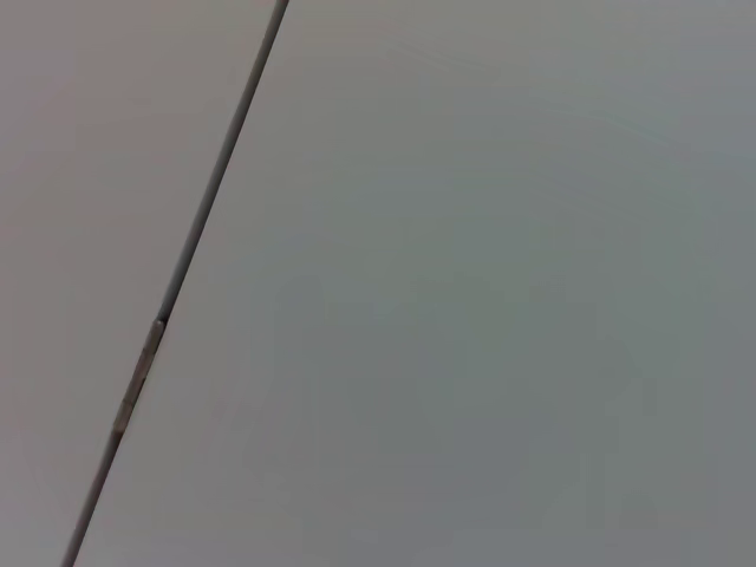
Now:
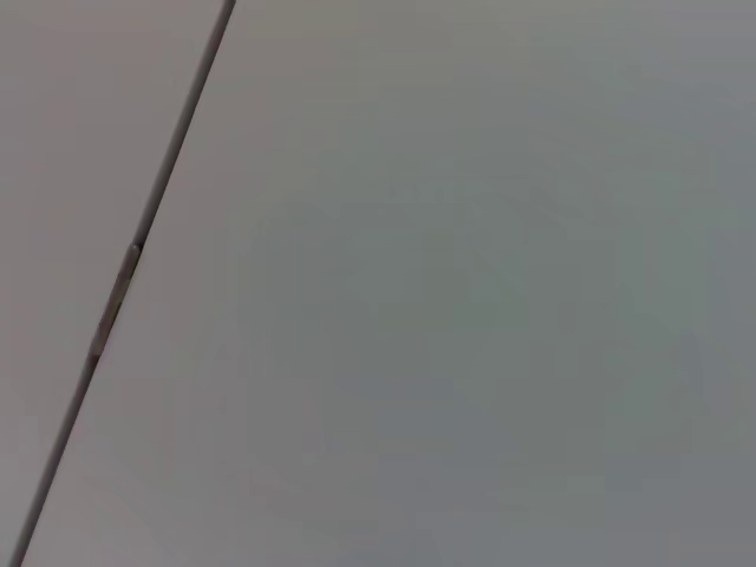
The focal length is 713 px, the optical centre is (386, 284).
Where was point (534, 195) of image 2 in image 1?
[558, 271]
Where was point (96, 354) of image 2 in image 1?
[119, 431]
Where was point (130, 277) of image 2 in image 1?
[154, 352]
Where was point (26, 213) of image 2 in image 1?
[51, 290]
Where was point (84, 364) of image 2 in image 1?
[107, 440]
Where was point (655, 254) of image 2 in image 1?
[681, 330]
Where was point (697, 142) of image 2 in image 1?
[720, 220]
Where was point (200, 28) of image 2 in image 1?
[224, 110]
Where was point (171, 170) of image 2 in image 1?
[196, 247]
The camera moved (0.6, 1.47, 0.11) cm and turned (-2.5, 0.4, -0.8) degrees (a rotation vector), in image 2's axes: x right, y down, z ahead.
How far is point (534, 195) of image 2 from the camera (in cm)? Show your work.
In image 1: (558, 271)
Lens distortion: small
Without the rotation = (558, 271) rotated by (2.5, -0.4, 0.8) degrees = (553, 242)
Disparity in y = 242 − 195 = 47 px
Pixels from centre = 242 − 284 = -42 px
Depth = (focal length × move down − pixels from centre × move ahead) ÷ disparity = (713 × 1.47 − (-42) × 0.11) ÷ 47 = (1048.11 − (-4.62)) ÷ 47 = 1052.73 ÷ 47 = 22.4 cm
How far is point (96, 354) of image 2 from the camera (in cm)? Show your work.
In image 1: (119, 431)
Lens distortion: small
Without the rotation = (119, 431) rotated by (2.5, -0.4, 0.8) degrees = (114, 395)
Disparity in y = 395 − 354 = 41 px
Pixels from centre = 395 − 284 = 111 px
Depth = (focal length × move down − pixels from centre × move ahead) ÷ disparity = (713 × 1.47 − 111 × 0.11) ÷ 41 = (1048.11 − 12.21) ÷ 41 = 1035.9 ÷ 41 = 25.3 cm
